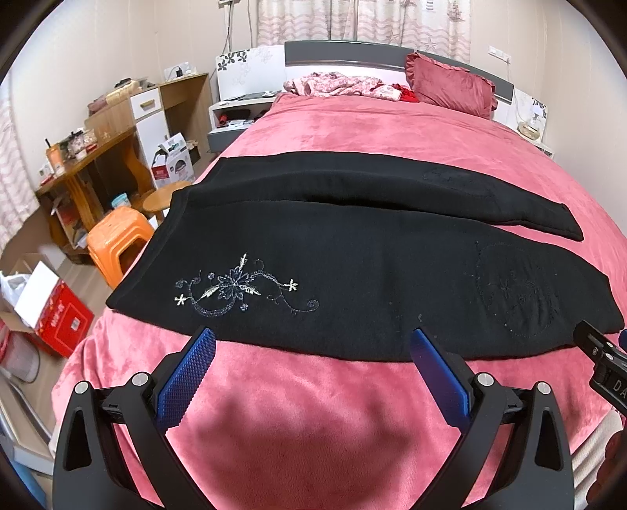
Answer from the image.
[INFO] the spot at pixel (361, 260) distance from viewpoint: 0.252 m
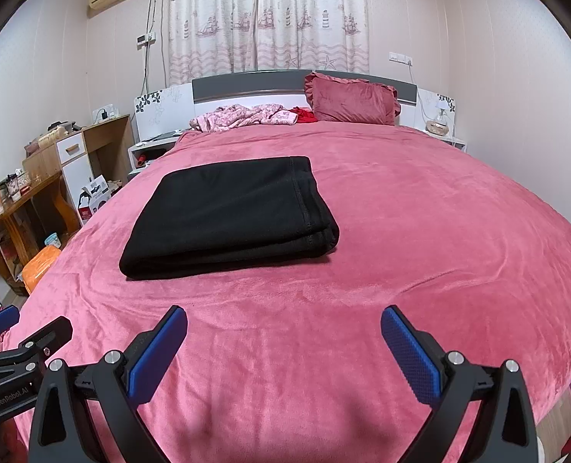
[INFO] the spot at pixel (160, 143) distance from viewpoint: 1.469 m
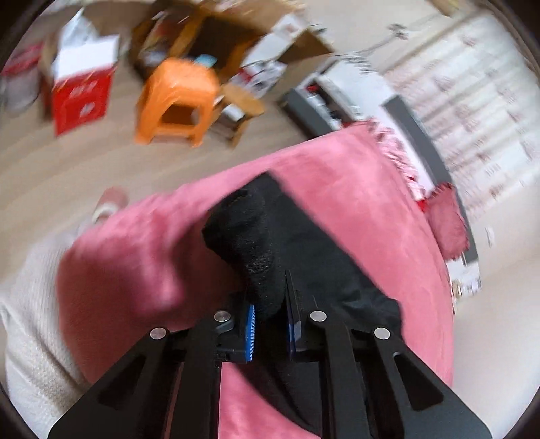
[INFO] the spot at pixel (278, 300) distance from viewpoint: 0.092 m
